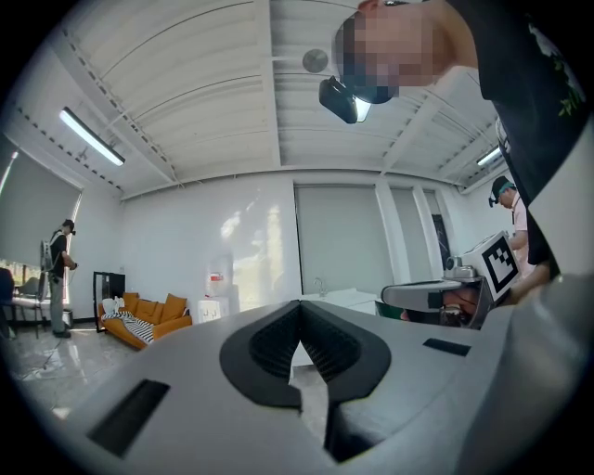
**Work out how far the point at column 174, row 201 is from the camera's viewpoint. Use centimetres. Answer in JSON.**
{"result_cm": 202.7}

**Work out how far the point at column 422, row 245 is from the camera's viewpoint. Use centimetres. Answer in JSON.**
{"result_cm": 221.7}

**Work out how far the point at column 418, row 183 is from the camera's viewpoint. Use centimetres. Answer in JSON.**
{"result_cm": 239.0}

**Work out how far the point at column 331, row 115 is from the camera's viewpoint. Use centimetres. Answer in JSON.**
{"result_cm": 140.2}

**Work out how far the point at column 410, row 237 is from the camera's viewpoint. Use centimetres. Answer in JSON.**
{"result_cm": 224.2}

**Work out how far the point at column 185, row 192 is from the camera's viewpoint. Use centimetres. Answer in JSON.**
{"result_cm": 208.1}

